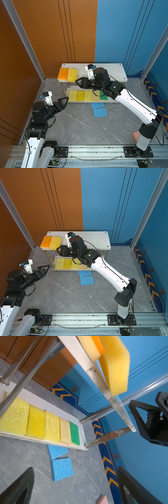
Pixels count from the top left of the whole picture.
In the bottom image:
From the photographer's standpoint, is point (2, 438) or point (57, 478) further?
point (57, 478)

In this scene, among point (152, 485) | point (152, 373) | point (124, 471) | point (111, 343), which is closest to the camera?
point (124, 471)

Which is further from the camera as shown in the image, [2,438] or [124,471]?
[2,438]

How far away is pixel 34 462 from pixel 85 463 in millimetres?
360

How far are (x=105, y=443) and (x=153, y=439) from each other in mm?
761

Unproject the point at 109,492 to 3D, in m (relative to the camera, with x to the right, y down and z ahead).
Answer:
(0.185, 0.501, 0.727)

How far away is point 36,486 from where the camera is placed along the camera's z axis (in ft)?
1.06

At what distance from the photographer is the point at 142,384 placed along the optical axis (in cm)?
83.3

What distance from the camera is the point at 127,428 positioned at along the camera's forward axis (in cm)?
47.4

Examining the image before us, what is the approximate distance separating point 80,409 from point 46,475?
652 mm

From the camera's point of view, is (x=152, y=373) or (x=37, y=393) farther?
(x=152, y=373)

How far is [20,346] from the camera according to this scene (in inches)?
16.45

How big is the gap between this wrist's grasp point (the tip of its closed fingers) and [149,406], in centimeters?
19.4

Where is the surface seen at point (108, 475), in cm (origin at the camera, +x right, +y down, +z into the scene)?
(20.9, 45.2, 84.8)

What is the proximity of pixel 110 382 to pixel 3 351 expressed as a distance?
565mm

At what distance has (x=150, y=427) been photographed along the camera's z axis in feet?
0.68

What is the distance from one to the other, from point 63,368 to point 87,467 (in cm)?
60.3

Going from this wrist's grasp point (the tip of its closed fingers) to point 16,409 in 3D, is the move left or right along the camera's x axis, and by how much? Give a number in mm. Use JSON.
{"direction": "left", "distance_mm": 210}

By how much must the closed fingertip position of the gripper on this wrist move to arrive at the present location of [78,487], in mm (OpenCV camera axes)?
(-22, 273, 390)

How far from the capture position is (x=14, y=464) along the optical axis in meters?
0.29

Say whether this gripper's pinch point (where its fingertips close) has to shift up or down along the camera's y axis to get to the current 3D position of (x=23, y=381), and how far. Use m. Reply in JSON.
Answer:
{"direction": "up", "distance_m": 0.107}

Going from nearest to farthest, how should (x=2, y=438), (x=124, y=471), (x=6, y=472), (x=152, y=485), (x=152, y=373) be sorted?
(x=124, y=471)
(x=6, y=472)
(x=2, y=438)
(x=152, y=485)
(x=152, y=373)

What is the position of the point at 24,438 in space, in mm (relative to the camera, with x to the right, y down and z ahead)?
(-193, 55, 290)

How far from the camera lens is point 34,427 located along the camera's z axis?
31.0 cm

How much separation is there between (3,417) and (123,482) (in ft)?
1.02

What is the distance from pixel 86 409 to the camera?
0.95 metres

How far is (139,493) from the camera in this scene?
0.221ft
